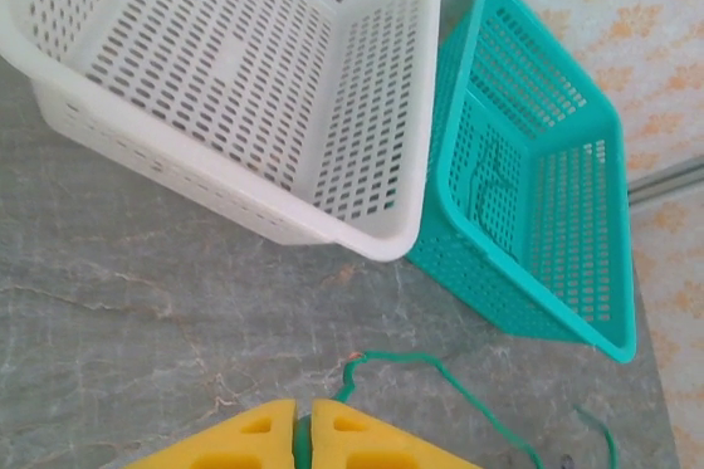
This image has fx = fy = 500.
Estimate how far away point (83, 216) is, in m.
0.306
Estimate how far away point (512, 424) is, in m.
0.472
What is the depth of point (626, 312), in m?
0.447
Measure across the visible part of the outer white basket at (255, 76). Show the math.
Physical size ≈ 26.4 cm
Opposite edges: (38, 100), (433, 100)
Size in pixels = 433 - 38 = 395 px
